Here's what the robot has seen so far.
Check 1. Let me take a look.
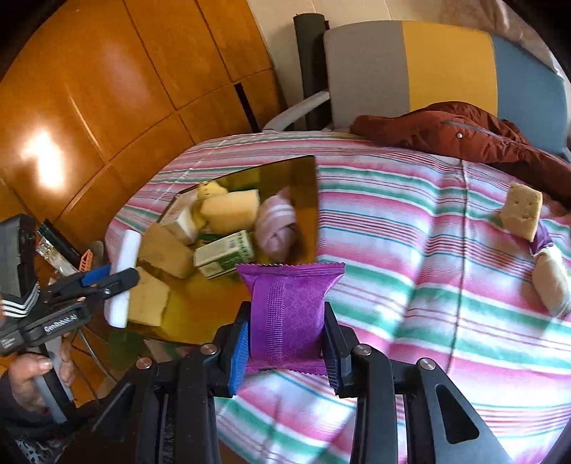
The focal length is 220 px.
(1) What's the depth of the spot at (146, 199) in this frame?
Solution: Looks like 22.4 in.
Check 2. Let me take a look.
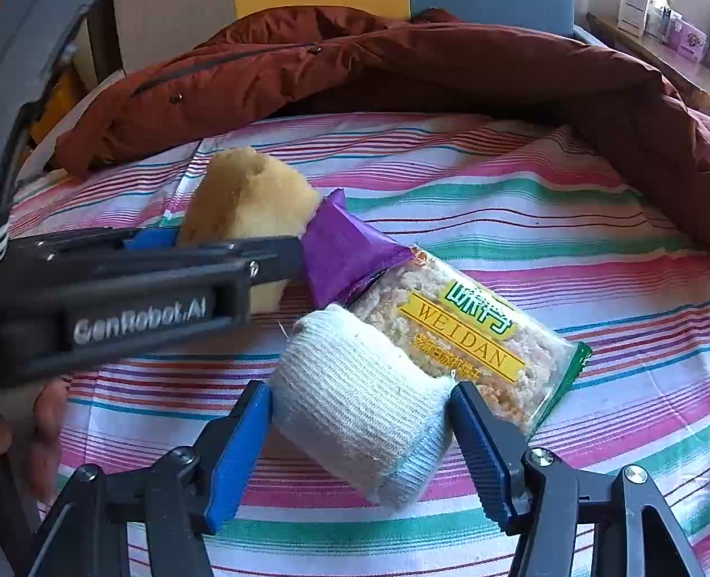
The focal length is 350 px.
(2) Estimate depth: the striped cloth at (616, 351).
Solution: Around 5.7 in.
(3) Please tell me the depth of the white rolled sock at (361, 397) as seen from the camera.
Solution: It's about 4.2 in away.
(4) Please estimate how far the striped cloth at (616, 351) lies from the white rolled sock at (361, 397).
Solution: About 5.6 in, straight-line.
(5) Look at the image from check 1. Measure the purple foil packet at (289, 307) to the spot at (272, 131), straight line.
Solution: 27.8 in
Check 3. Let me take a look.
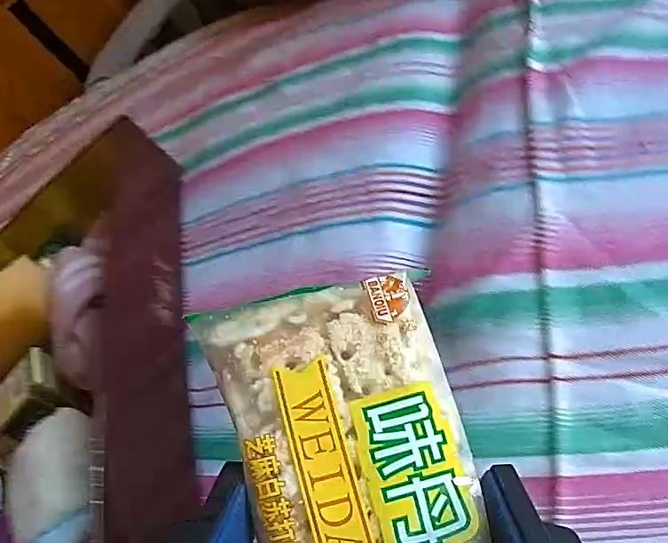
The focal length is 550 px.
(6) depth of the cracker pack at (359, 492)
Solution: Estimated at 4.0 in.
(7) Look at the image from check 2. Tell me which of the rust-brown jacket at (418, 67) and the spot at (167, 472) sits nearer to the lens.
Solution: Going with the spot at (167, 472).
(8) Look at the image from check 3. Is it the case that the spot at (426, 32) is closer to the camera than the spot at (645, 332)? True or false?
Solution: false
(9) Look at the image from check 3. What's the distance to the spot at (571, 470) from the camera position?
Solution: The depth is 5.4 in.
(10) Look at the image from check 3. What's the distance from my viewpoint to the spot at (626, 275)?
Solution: 6.4 in or so.
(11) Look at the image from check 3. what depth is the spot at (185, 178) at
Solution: The depth is 13.0 in.
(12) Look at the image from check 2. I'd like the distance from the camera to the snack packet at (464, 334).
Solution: The snack packet at (464, 334) sits about 5.5 in away.
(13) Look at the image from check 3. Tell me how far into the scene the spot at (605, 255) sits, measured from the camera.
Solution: I'd say 6.6 in.
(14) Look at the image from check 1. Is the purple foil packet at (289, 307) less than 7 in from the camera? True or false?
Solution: true
